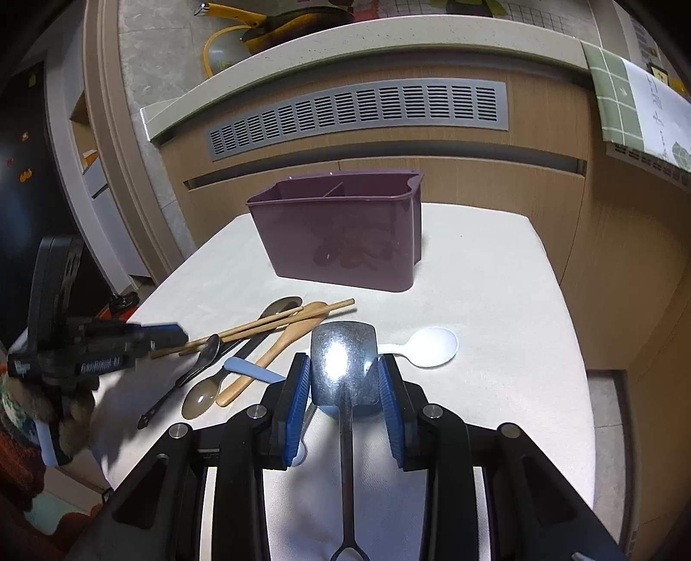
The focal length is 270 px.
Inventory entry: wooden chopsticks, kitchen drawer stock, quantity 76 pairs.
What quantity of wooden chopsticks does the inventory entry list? 76 pairs
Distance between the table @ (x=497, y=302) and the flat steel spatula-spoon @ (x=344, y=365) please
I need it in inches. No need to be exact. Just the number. 7
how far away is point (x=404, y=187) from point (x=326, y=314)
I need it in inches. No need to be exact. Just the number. 6
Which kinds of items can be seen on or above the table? Spoons, chopsticks and a divided utensil holder
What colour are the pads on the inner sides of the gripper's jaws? Blue
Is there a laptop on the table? No, there is no laptop on the table.
